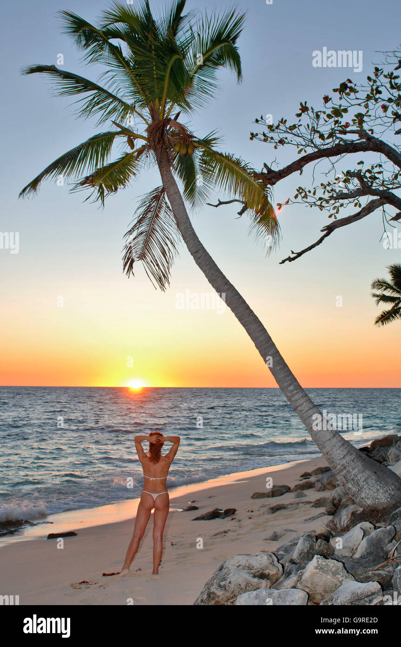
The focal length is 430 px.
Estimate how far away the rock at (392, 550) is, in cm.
469.1
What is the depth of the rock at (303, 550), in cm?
497.7
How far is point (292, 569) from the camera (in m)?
4.771
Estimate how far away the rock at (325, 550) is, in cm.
505.1
